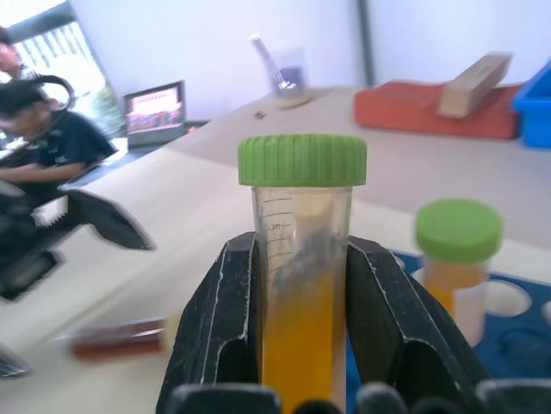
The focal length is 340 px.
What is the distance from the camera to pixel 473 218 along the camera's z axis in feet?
0.49

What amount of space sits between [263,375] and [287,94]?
728mm

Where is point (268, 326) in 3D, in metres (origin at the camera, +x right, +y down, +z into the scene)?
(-0.001, 0.031, 0.086)

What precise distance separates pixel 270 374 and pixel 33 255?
18.6 cm

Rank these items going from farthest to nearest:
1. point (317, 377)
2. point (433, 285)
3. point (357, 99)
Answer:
point (357, 99) > point (433, 285) > point (317, 377)

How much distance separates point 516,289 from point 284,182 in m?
0.20

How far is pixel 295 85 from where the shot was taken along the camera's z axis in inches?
29.51

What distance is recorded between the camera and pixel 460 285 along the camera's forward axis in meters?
0.16

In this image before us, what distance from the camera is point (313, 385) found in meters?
0.09

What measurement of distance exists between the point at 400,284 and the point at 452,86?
0.43 metres

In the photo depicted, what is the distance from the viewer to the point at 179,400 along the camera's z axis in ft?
0.15

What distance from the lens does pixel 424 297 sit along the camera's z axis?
0.07 m

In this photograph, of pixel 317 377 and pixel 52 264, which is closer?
pixel 317 377

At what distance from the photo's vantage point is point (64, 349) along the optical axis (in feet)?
0.96

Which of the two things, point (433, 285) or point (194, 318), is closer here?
point (194, 318)

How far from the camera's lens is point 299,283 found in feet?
0.26

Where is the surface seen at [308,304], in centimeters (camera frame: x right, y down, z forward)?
(0.9, 2.4, 8.2)

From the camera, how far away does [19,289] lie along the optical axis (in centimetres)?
20.1

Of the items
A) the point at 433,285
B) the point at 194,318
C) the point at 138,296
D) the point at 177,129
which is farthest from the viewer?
the point at 177,129

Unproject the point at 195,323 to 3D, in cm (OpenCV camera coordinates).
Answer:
(-1.4, 2.1, 6.1)

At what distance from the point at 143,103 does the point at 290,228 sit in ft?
3.83

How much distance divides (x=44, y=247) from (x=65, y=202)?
1.22 inches

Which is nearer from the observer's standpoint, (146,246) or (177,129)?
(146,246)
